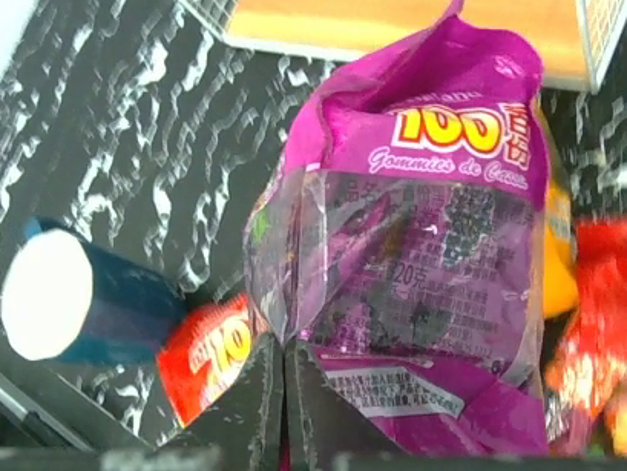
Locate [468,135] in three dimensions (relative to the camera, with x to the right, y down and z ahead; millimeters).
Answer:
(42, -27, 165)

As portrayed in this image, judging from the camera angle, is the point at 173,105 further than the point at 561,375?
Yes

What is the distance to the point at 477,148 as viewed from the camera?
0.16 m

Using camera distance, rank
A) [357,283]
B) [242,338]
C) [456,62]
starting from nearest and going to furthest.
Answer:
[357,283]
[456,62]
[242,338]

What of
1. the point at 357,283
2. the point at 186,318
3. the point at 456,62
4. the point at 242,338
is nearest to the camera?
the point at 357,283

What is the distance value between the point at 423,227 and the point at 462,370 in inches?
1.43

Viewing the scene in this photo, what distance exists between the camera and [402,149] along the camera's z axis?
160 millimetres

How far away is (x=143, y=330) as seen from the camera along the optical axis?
1.328 ft

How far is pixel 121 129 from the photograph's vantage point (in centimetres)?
55.6

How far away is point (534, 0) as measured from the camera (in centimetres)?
38.7

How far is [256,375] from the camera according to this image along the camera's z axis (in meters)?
0.11

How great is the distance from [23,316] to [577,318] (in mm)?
328

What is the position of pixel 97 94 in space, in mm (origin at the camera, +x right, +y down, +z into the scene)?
(-212, -138, 587)

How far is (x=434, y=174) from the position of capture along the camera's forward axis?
0.16 metres

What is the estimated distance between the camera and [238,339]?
36.4 centimetres

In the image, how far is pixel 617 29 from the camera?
36.3cm

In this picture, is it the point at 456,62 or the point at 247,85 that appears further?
the point at 247,85

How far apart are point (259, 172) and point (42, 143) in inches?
11.03

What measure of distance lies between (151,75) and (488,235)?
0.47 metres

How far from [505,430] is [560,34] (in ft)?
0.98

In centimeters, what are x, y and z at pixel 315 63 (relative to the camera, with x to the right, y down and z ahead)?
(0.1, -13.2, 47.1)

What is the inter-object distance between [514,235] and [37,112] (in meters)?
0.60

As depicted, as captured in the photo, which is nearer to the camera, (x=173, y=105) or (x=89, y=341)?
(x=89, y=341)
